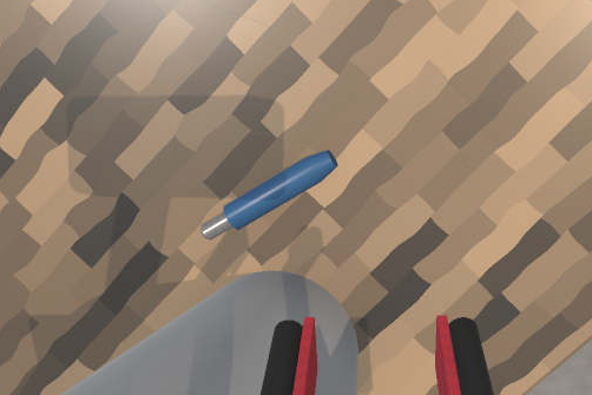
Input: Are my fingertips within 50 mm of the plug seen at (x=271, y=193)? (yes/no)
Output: no
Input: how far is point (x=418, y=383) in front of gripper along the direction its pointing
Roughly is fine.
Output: 91 mm
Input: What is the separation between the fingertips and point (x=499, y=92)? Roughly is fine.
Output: 118 mm
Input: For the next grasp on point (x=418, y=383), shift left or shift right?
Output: right
